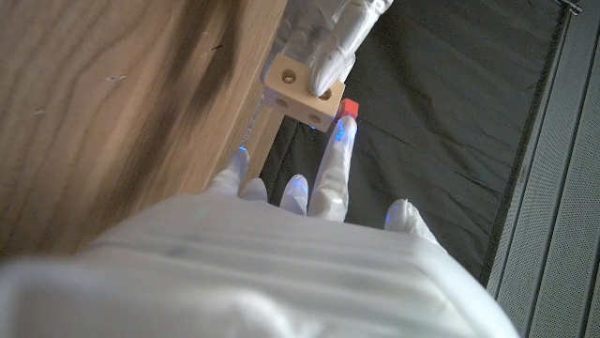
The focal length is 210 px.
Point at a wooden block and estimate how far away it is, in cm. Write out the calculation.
Pixel: (291, 99)
Edges: (267, 77), (337, 109)
Apparent size = √((337 − 267)² + (109 − 77)²) = 77 px
Actual size ≈ 6.0 cm
Depth = focal length × actual size ÷ apparent size = 210 × 6.0 ÷ 77 = 16.4 cm
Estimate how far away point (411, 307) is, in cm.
5.4
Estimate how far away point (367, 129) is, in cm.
69.7
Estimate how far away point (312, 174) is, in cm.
66.7
